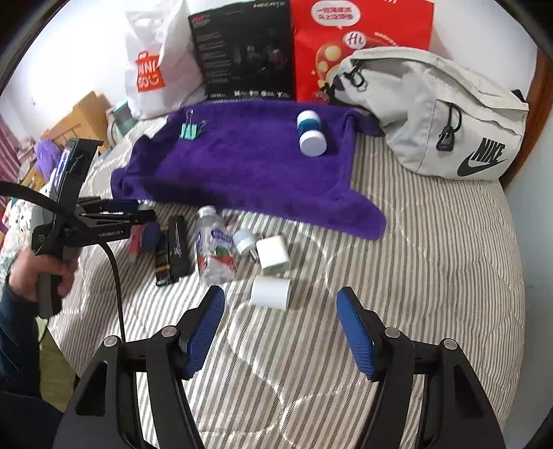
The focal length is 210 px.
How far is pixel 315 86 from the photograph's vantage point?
0.31 m

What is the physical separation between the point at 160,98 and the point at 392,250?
21.03 inches

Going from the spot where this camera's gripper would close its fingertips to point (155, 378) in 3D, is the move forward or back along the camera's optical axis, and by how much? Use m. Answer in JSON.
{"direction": "back", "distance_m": 0.084}

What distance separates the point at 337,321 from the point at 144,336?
0.21 m

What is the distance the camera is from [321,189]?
0.823 feet

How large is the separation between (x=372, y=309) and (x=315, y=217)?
0.11 meters

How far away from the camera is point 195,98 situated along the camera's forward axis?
398 millimetres

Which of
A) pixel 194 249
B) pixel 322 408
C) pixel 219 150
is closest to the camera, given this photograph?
pixel 322 408

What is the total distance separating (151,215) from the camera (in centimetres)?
24.3

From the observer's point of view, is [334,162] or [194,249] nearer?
[194,249]

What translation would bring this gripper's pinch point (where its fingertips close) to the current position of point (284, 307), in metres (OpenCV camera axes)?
(0.002, 0.025, 0.043)

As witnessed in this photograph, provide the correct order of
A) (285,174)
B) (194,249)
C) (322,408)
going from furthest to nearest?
(285,174) > (194,249) > (322,408)

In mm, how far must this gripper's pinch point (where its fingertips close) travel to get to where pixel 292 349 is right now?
80

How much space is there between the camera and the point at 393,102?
0.694 feet

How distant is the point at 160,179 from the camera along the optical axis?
0.24 m

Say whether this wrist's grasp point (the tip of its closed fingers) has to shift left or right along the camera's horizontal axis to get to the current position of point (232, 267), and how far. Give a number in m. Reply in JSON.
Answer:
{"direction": "left", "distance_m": 0.048}

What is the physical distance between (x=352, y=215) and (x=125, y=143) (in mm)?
534

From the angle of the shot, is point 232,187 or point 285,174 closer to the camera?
point 232,187

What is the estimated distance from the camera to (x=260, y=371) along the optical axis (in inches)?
6.41

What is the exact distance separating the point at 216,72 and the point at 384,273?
0.48 m

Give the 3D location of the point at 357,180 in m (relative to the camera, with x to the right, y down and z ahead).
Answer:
(0.102, -0.071, 0.262)

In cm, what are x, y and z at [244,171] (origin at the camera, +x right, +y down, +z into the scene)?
(-4.9, -8.6, 27.6)

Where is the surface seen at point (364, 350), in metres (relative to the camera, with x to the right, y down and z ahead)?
(0.032, 0.044, 0.068)

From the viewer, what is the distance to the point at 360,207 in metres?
0.20

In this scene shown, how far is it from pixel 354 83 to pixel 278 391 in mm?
376

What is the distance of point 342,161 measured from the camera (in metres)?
0.24

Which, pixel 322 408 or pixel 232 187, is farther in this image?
pixel 232 187
